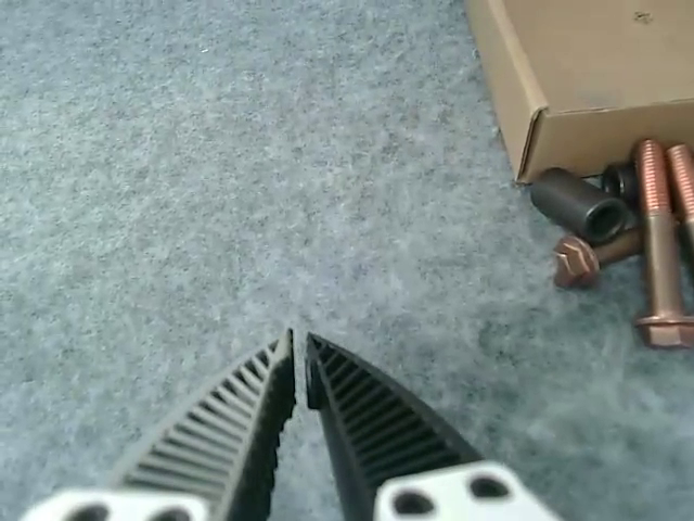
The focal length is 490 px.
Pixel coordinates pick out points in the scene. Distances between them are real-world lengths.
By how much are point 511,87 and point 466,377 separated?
120 mm

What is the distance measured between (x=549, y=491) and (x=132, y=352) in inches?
6.39

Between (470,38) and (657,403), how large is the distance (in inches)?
7.51

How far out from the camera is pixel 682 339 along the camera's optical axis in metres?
0.160

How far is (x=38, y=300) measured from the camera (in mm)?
221

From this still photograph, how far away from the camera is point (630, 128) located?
7.32 inches

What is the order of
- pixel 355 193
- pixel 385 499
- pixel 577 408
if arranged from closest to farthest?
1. pixel 385 499
2. pixel 577 408
3. pixel 355 193

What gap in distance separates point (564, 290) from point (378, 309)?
69mm

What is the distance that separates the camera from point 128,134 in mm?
258

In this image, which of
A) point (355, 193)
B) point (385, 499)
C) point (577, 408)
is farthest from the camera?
point (355, 193)

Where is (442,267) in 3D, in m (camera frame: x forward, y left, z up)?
(0.194, -0.039, -0.001)

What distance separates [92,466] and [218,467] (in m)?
0.133

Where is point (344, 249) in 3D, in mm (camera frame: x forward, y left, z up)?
(205, 0, 6)

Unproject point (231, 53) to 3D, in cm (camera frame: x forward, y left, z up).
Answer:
(27.6, 6.4, 11.8)

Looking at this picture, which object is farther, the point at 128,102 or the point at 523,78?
the point at 128,102

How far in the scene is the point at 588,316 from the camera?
177 mm

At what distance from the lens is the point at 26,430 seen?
0.638ft

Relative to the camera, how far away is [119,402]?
0.193 meters

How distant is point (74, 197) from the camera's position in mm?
245

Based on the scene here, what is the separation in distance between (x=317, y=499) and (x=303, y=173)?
0.447ft

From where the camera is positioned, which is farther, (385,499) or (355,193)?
(355,193)

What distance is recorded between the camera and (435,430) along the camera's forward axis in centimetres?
8.8

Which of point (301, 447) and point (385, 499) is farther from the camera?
point (301, 447)
